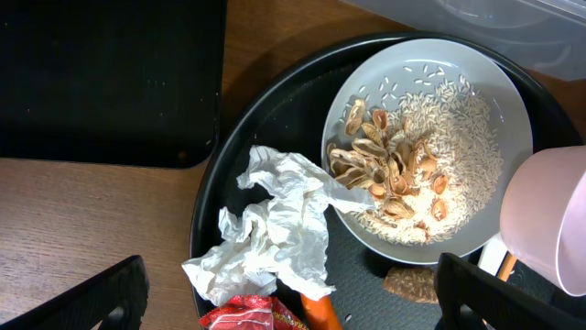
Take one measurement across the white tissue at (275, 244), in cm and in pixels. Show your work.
True size: about 10.9 cm
Opposite edges: (249, 293), (319, 167)
Size in the image = sqrt((319 - 249)^2 + (293 - 167)^2) = 144 px
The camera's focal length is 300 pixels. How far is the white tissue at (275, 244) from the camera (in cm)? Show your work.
Distance from the camera = focal length * true size / size in the image = 300 * 10.9 / 144 = 22.7 cm
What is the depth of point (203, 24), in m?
0.244
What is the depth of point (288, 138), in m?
0.255
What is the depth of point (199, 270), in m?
0.216
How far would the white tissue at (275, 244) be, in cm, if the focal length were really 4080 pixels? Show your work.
Distance from the camera = focal length * true size / size in the image = 4080 * 10.9 / 144 = 308.8 cm
